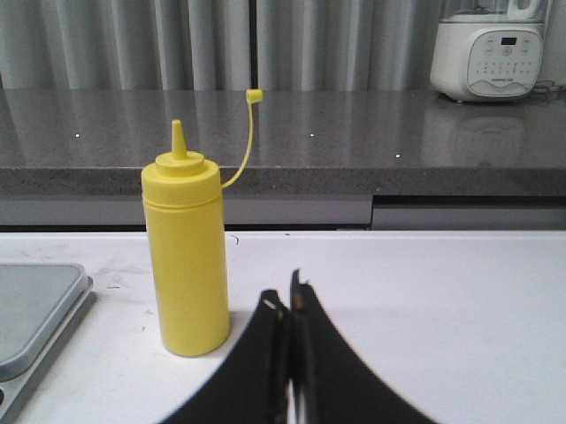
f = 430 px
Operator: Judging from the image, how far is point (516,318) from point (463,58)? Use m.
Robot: 0.626 metres
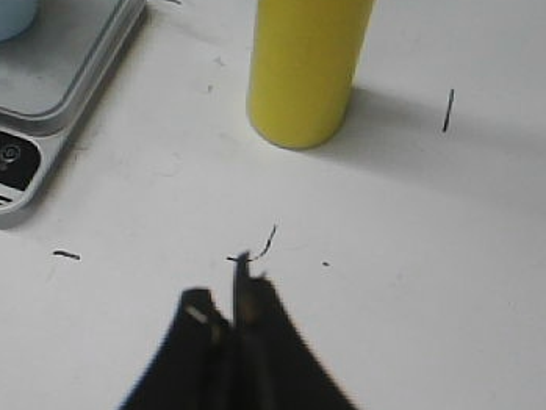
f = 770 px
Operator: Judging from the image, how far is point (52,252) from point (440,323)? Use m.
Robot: 0.219 metres
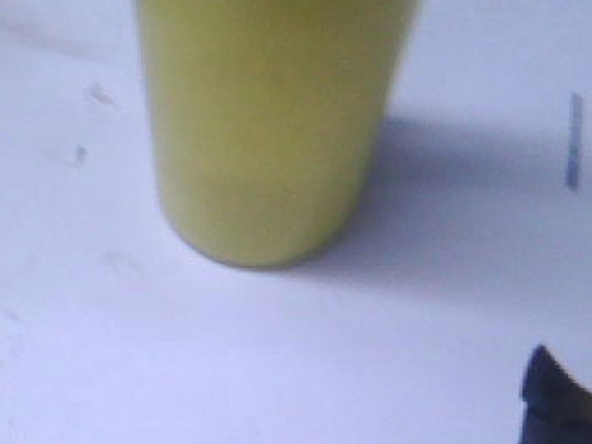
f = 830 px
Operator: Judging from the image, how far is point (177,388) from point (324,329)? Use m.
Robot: 0.045 metres
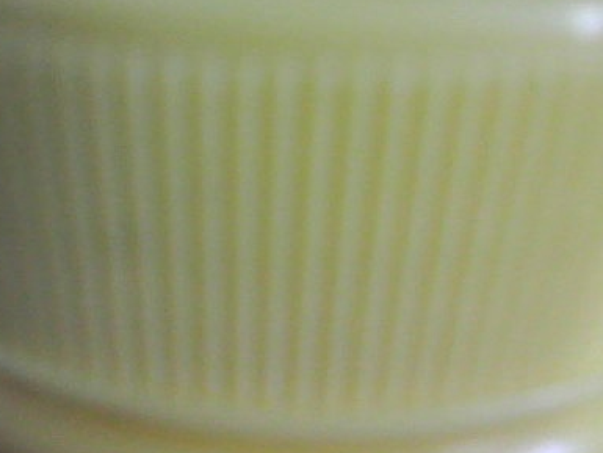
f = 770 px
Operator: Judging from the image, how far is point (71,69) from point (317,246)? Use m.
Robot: 0.040 metres
